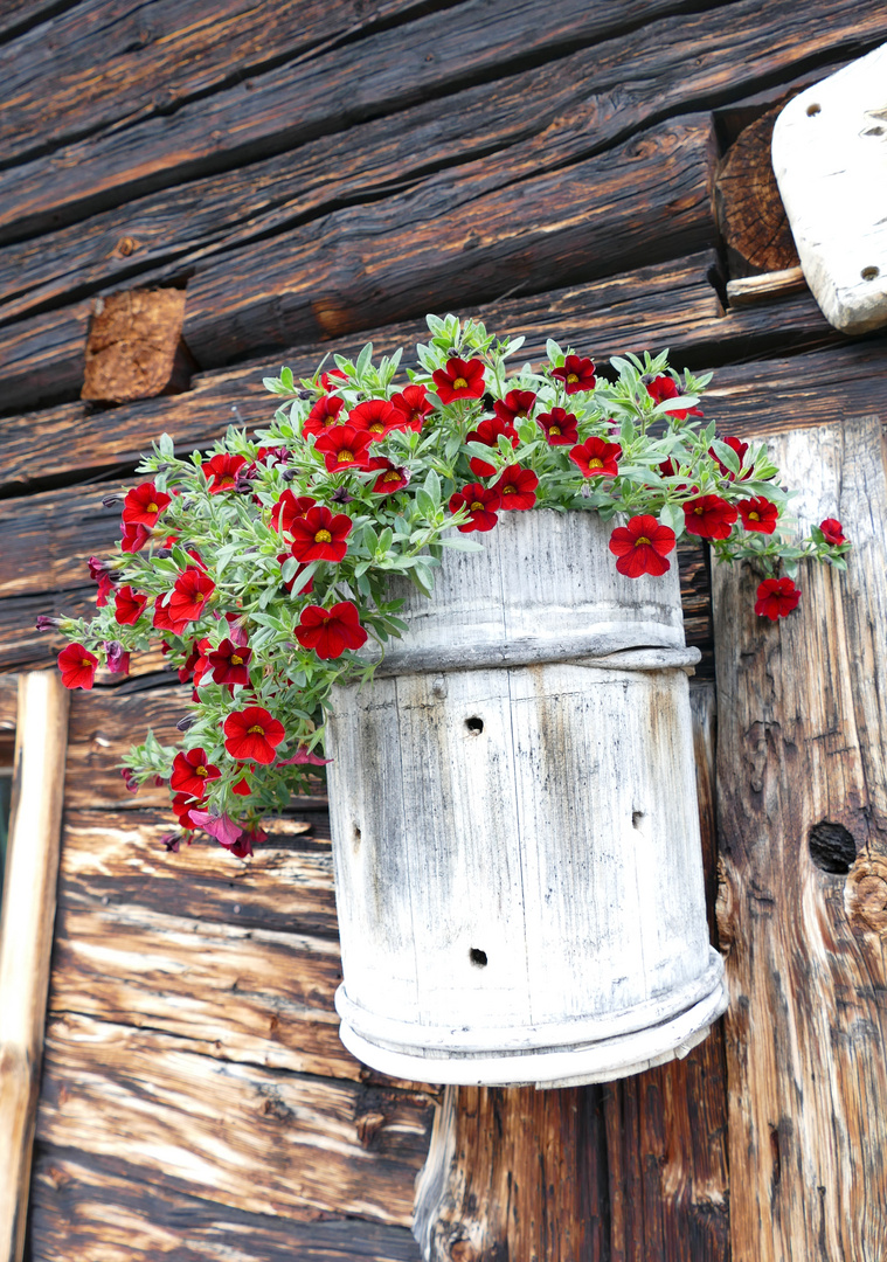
Of the white wooden bucket and the spot at (594, 180), which lies nearer to the camera?
The white wooden bucket.
The barrel lip near (528, 1032) from the white wooden bucket near (525, 823), distance? Use centimetres.
10.0 cm.
Could you figure out which of the hanging flower planter near (461, 688) and the spot at (632, 116) is farther away?
The spot at (632, 116).
camera to the barrel lip near (528, 1032) distance pls
Use centimetres.
51.6 cm.
I'd like the distance from the camera to the spot at (492, 511). Use centimetres.
50.6 cm.
